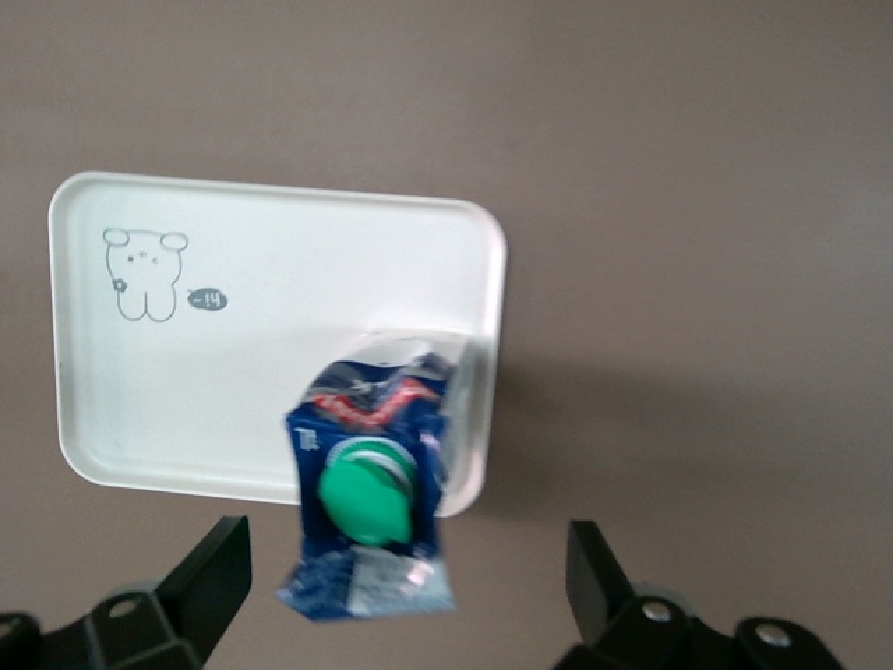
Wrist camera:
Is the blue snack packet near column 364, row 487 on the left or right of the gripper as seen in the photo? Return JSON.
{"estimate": "left"}
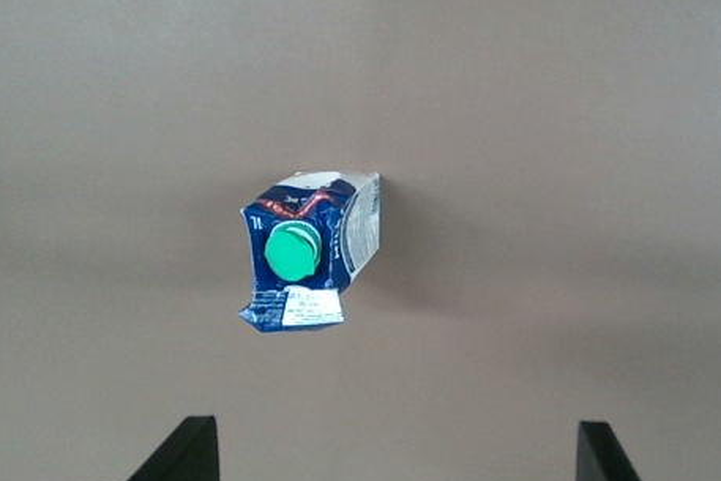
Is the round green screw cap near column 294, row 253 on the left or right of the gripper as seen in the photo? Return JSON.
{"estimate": "left"}
